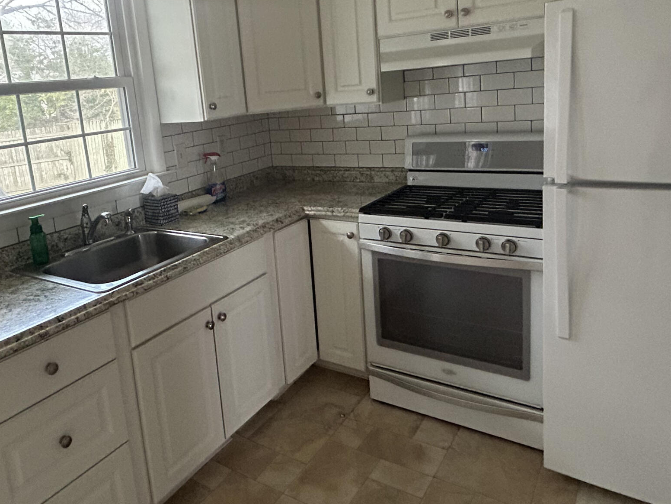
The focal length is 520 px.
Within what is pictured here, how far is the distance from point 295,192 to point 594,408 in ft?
5.37

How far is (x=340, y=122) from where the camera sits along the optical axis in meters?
2.84

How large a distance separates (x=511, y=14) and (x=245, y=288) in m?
1.53

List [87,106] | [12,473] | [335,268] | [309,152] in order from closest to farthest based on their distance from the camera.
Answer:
[12,473], [87,106], [335,268], [309,152]

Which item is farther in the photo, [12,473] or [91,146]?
[91,146]

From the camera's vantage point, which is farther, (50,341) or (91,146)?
(91,146)

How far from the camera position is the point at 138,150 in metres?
2.38

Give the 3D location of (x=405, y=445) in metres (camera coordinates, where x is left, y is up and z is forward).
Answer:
(-0.27, -0.77, 2.30)

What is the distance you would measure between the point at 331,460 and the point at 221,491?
0.44 m

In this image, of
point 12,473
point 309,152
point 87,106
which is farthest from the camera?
point 309,152

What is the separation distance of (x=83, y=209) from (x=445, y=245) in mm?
1450

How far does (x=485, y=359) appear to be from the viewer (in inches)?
88.3

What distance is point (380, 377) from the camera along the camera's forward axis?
2.52 meters

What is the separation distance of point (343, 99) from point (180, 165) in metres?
0.89

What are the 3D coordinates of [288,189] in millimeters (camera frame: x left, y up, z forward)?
(287, 373, 2935)

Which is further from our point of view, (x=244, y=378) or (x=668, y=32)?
(x=244, y=378)

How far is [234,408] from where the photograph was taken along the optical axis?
220 cm

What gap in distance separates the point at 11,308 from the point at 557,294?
5.57 feet

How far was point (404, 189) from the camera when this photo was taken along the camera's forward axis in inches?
103

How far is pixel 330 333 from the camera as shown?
2.67m

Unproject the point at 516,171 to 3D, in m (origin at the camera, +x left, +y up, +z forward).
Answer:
(-0.80, 0.38, 2.43)

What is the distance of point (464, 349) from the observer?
2.28m

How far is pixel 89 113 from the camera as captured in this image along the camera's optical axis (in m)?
2.14
